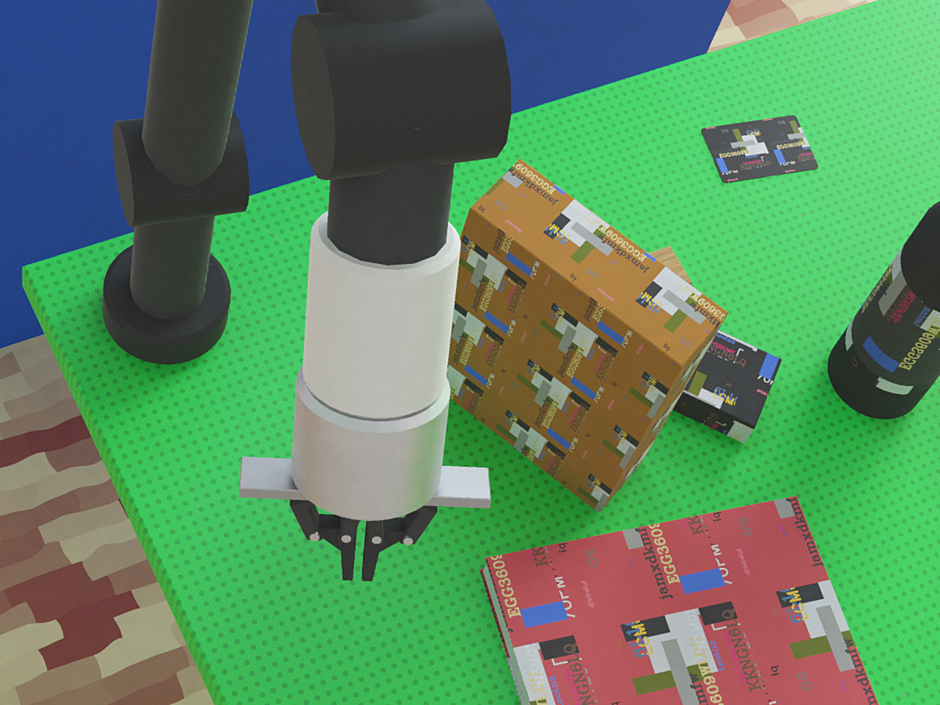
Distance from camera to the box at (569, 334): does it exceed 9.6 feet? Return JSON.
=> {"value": false}
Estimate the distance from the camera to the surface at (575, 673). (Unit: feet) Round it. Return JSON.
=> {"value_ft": 4}
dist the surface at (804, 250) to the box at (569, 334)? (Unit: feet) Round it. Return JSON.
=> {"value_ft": 1}
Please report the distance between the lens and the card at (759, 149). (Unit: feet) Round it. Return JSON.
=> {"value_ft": 5}
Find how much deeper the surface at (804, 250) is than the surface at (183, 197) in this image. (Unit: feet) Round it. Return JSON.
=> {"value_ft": 1}
